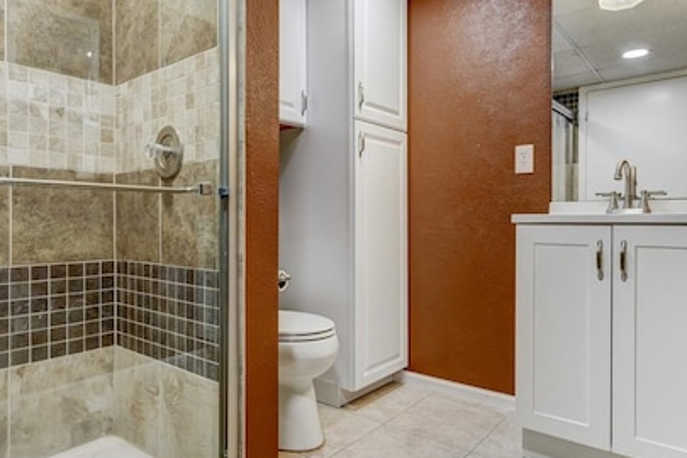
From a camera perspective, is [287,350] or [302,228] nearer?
[287,350]

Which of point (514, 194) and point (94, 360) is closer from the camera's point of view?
point (94, 360)

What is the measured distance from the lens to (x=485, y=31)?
2192 mm

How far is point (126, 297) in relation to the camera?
5.86ft

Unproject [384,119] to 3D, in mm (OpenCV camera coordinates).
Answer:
(210, -545, 2325)

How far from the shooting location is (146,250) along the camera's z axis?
1677mm

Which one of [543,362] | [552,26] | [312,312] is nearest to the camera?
[543,362]

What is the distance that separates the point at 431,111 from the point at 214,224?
1425mm

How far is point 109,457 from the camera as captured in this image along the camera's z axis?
1.63m

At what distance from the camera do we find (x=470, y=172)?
2.26m

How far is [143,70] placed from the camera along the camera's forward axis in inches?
67.0

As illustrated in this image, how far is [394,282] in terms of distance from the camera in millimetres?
2406

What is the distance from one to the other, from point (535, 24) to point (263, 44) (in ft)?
4.35

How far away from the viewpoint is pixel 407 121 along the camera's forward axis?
248cm

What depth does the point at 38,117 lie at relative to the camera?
171 cm

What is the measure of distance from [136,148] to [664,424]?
191 cm

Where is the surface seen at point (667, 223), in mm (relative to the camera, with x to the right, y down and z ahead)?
(962, -19, 1340)

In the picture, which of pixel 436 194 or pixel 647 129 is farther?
pixel 436 194

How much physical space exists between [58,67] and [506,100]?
1814mm

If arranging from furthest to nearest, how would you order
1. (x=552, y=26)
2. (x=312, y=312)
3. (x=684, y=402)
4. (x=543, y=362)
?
(x=312, y=312)
(x=552, y=26)
(x=543, y=362)
(x=684, y=402)

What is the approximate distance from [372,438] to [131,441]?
0.86 meters

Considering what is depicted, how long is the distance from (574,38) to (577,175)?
1.94 feet

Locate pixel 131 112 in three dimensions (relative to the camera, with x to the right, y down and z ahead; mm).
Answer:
(-751, -418, 1739)
